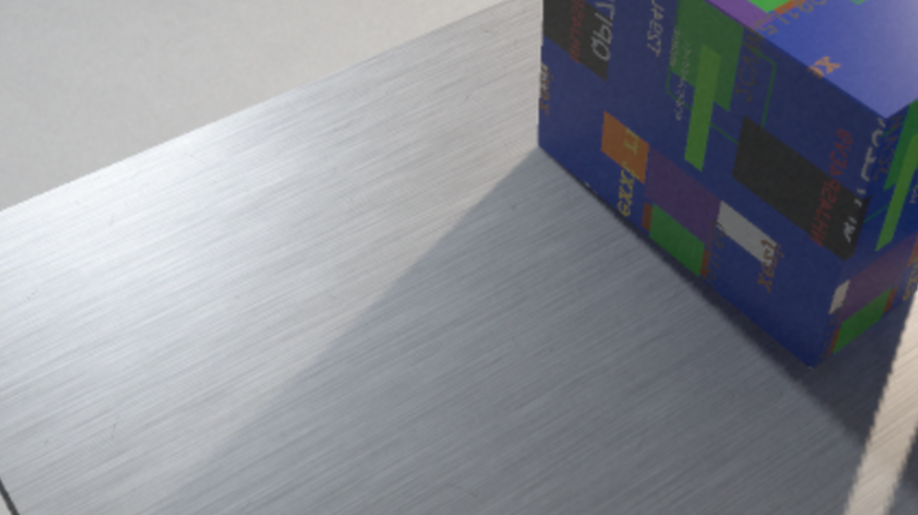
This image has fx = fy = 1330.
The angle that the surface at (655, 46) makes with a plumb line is 0°.
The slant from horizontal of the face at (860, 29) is 0°.
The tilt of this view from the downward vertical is 43°.
